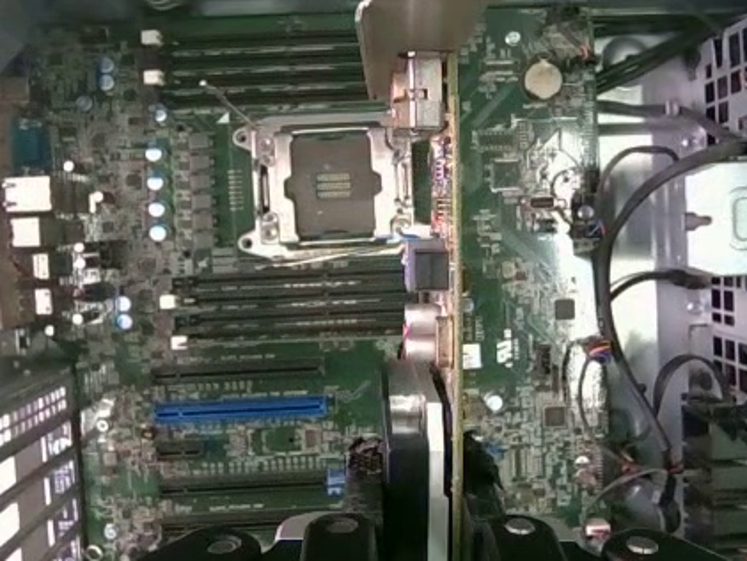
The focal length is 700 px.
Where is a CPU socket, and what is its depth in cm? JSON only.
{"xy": [330, 171], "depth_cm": 36.8}
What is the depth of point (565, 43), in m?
0.371
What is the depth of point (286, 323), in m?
0.371
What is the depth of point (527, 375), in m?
0.378
